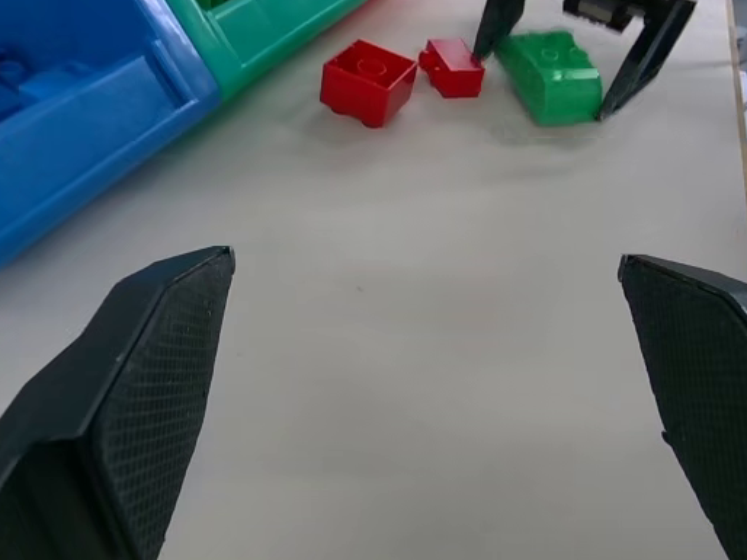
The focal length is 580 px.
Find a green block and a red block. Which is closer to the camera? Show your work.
Green block: pixel (554, 77), depth ≈ 26.7 cm
Red block: pixel (366, 85), depth ≈ 23.9 cm
Depths: 23.9 < 26.7
Answer: red block
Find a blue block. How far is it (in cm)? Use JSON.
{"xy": [89, 128], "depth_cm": 16.1}
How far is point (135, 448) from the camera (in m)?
0.064
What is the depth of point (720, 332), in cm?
7.4
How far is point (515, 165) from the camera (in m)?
0.251
